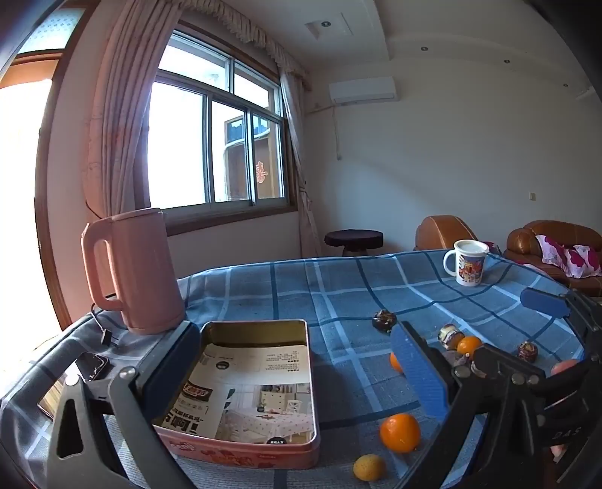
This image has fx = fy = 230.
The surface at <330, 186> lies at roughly 2.642 m from the camera.
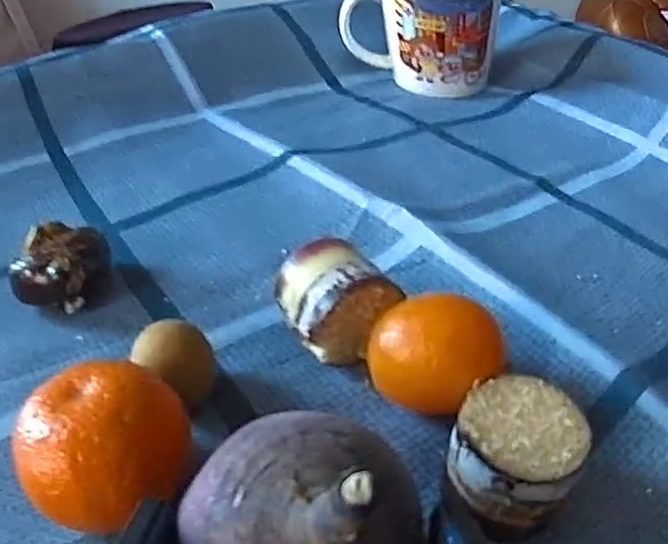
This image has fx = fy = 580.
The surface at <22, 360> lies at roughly 0.184 m from the camera.
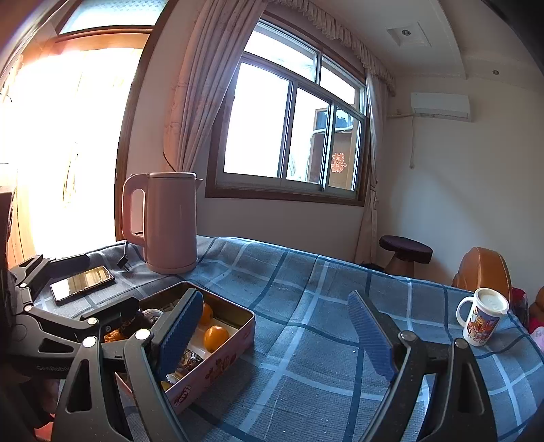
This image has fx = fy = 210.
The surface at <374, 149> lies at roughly 2.026 m from the camera.
